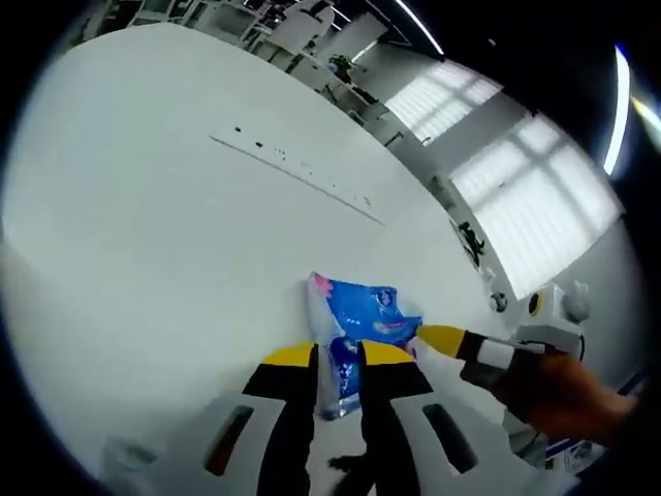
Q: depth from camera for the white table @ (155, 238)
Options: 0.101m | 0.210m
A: 0.101m
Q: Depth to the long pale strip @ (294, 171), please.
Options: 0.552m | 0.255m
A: 0.255m
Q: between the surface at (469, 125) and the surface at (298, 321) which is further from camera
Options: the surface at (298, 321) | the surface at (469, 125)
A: the surface at (469, 125)
